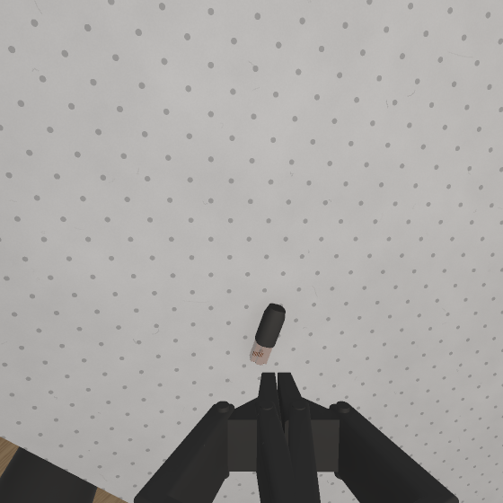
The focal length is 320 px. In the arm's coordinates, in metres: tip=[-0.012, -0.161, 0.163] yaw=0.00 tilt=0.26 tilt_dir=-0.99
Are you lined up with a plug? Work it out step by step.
Plug: at (268, 333)
Spot straight below the gripper: (250, 305)
Error right in the image ≈ 0.010 m
Error up in the image ≈ -0.014 m
Image right, in the arm's axes = (cos(yaw), sin(yaw)) = (cos(0.00), sin(0.00)) = (1.000, 0.000)
Image up, in the arm's axes = (-sin(yaw), cos(yaw)) = (0.000, 1.000)
Move = error right · image right + error up · image up = 0.010 · (1.000, 0.000) + (-0.014) · (0.000, 1.000) = (0.010, -0.014) m
New position = tip + move = (-0.012, -0.161) + (0.010, -0.014) = (-0.002, -0.175) m
Distance to move = √(0.010² + (-0.014)²) = 0.017 m
Lined up (within 0.02 m)? 0.017 < 0.02, so yes
